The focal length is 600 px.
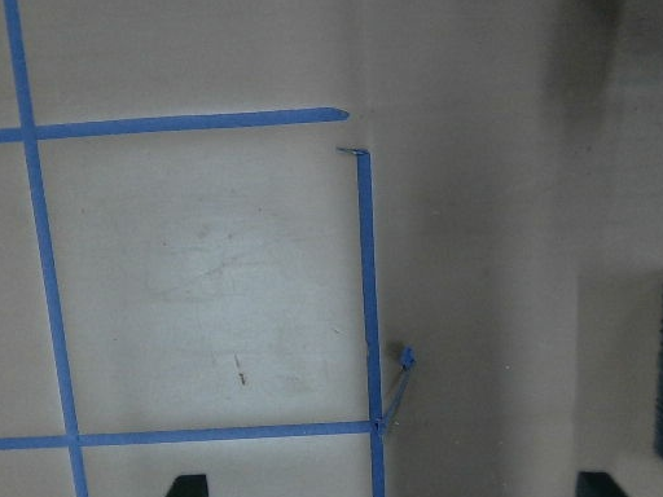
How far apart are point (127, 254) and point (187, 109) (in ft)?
0.382

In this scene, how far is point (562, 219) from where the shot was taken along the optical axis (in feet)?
1.431

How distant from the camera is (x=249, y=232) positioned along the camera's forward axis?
448mm

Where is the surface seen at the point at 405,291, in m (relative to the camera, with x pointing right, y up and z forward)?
(0.056, -0.033, 0.449)

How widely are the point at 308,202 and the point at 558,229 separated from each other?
0.185 meters

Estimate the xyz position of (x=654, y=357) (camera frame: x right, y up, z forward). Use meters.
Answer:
(0.247, -0.084, 0.448)

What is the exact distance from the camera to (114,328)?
1.522 feet

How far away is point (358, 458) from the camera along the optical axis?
47.1 cm

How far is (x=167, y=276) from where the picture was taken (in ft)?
1.496

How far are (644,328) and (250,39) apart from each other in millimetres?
359

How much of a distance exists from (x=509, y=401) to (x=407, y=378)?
0.082m

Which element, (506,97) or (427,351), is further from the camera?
(427,351)

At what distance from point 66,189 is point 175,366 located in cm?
15.5

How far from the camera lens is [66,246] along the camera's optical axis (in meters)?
0.456

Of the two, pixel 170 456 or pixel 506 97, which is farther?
pixel 170 456

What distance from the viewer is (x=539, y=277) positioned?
1.454ft

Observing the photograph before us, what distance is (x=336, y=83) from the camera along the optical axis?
430mm

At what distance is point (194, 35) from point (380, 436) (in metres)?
0.328

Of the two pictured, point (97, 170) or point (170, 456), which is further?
point (170, 456)

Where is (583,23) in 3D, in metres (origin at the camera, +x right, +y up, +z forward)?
(0.174, 0.156, 0.416)

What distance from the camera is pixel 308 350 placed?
0.459 m
